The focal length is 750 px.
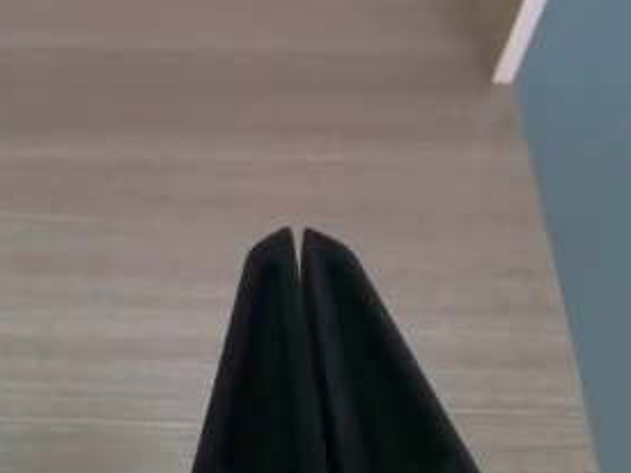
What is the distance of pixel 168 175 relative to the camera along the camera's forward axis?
50.4cm

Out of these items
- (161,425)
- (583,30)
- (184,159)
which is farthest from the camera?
(583,30)

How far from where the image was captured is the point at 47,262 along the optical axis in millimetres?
456

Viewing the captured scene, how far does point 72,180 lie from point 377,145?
0.209 meters

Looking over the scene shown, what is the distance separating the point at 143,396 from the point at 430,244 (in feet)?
0.665

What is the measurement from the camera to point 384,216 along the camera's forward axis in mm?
498

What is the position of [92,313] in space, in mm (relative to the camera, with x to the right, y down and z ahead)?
(-133, 46, 439)

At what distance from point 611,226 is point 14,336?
1263mm

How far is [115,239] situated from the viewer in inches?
18.54

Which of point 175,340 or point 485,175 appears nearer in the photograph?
point 175,340

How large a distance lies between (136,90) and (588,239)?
109.5cm

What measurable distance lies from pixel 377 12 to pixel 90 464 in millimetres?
408

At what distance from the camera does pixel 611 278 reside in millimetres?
1397

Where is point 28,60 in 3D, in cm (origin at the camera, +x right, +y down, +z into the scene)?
(-21.5, -13.1, 55.6)

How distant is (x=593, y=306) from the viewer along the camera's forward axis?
1361 millimetres

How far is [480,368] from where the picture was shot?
44.1 cm

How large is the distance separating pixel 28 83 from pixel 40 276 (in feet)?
0.555

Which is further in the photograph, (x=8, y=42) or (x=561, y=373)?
(x=8, y=42)

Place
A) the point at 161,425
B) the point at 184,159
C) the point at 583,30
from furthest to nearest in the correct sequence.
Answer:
the point at 583,30
the point at 184,159
the point at 161,425

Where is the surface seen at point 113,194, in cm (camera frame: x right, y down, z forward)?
(-13.4, -2.8, 49.1)

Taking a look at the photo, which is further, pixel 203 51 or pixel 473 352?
pixel 203 51

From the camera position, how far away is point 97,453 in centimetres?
39.0

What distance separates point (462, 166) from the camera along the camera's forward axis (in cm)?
52.8
